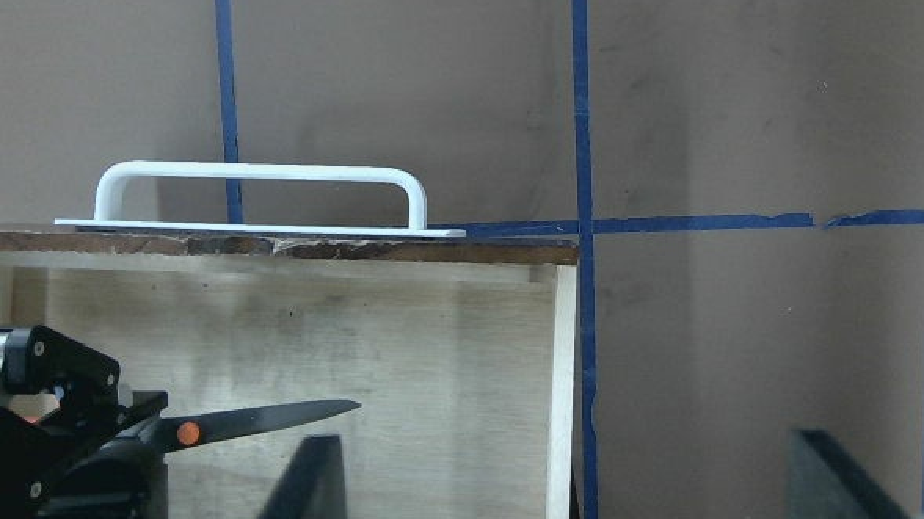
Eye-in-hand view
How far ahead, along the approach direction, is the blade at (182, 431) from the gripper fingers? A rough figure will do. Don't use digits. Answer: sixteen centimetres
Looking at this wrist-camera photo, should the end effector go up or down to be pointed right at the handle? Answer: up
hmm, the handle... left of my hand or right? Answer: left
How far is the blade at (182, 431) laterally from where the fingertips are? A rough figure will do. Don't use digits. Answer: left sixteen centimetres
